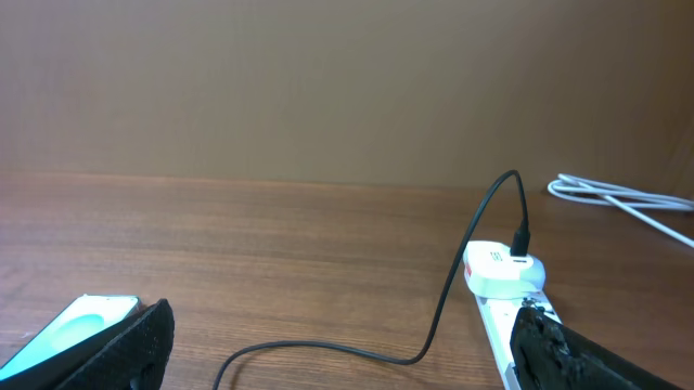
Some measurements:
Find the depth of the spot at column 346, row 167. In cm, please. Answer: 62.8 cm
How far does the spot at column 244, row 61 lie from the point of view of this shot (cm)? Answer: 56.0 cm
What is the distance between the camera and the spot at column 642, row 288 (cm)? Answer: 38.7 cm
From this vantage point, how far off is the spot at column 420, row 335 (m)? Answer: 0.328 m
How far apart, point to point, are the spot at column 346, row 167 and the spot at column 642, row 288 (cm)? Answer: 43.4 cm
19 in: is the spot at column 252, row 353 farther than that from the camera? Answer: no
